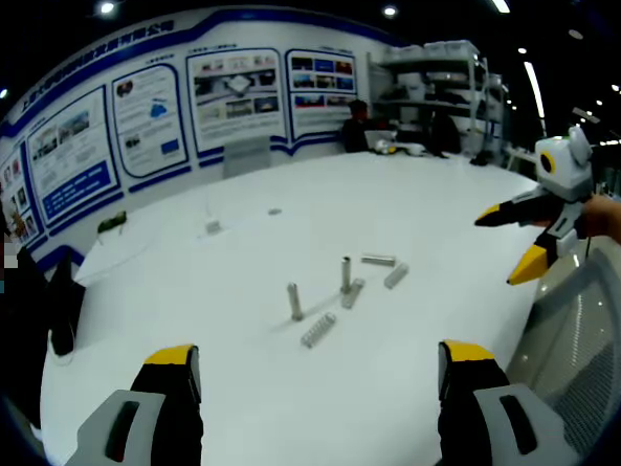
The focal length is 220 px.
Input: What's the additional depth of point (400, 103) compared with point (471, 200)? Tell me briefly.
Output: About 1729 mm.
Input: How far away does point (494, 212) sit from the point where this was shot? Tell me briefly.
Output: Somewhere near 230 mm.
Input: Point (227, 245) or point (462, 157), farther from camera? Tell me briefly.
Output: It would be point (462, 157).
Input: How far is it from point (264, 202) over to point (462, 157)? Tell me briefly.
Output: About 1555 mm.
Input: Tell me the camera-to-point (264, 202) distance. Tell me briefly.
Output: 672 mm or so.
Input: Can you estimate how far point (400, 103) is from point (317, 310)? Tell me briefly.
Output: approx 2932 mm
